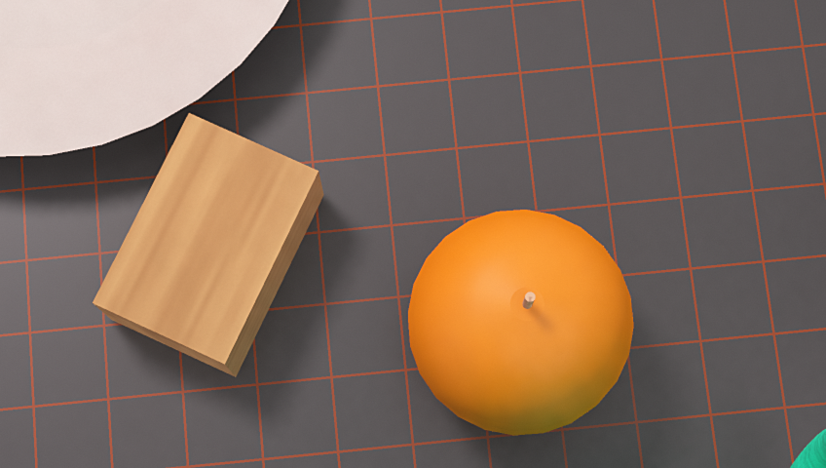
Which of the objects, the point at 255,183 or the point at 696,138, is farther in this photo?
the point at 696,138

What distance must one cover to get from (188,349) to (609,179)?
13.1 cm

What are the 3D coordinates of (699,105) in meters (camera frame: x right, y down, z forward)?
(0.084, -0.038, 0.469)

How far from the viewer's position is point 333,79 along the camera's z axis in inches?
18.52

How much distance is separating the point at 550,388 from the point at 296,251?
0.10 meters

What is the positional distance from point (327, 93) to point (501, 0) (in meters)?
0.06

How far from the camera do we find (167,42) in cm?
46.1

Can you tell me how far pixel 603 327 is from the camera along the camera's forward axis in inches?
15.95

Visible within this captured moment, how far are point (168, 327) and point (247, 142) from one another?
2.16 inches

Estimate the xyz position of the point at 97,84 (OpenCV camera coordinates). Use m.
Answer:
(-0.090, -0.043, 0.457)

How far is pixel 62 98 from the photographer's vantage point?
1.493 feet

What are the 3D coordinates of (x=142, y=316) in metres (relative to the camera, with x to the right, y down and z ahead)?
(-0.072, 0.022, 0.427)

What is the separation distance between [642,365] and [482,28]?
0.11m

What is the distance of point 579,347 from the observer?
15.82 inches

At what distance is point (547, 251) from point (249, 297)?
8.2 cm

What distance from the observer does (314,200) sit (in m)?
0.45

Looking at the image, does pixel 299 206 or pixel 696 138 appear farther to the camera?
pixel 696 138

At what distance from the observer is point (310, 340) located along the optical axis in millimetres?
454

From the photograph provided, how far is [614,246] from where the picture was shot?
460mm

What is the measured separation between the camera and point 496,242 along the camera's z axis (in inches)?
16.08
